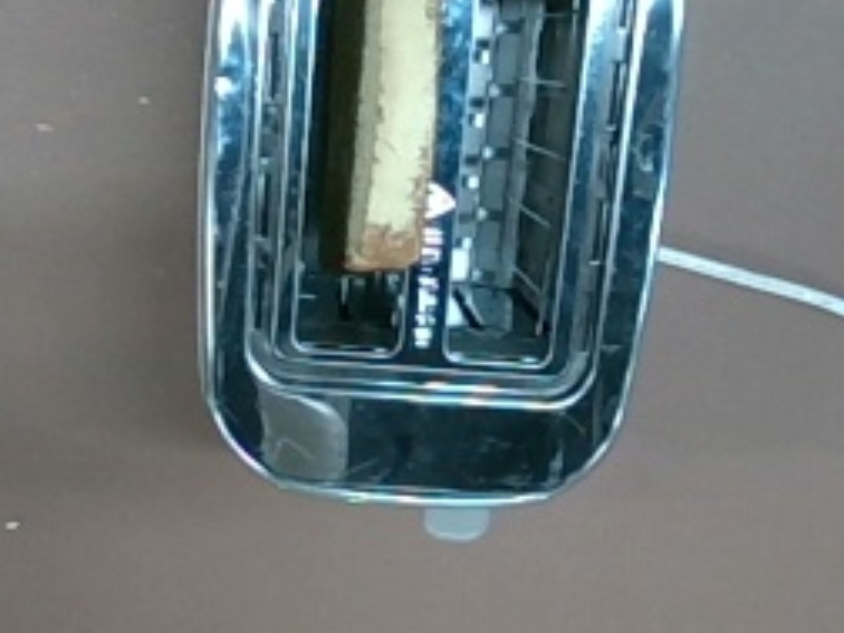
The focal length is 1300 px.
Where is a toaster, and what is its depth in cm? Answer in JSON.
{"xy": [443, 118], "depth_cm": 42.2}
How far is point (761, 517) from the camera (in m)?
0.652
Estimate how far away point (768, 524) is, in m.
0.653
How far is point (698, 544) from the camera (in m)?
0.654
